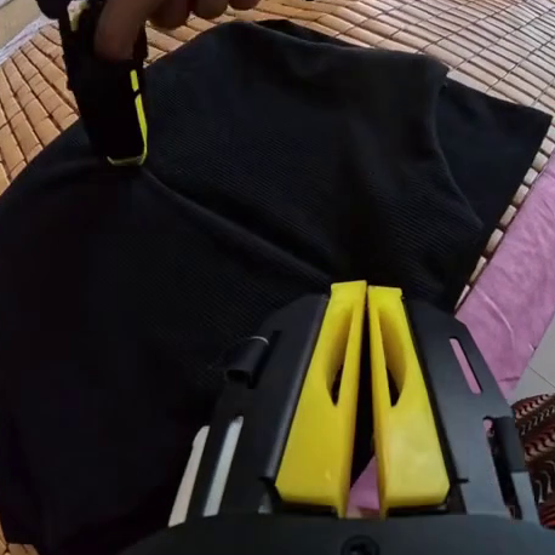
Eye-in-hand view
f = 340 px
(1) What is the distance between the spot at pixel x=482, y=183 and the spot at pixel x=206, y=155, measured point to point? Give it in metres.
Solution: 0.200
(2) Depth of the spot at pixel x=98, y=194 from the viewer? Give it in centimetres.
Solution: 23.8
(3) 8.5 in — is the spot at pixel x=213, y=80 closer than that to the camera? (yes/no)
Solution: No
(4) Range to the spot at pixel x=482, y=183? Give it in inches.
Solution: 8.2
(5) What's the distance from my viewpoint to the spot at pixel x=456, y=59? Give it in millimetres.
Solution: 276
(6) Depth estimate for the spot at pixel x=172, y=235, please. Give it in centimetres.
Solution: 21.8
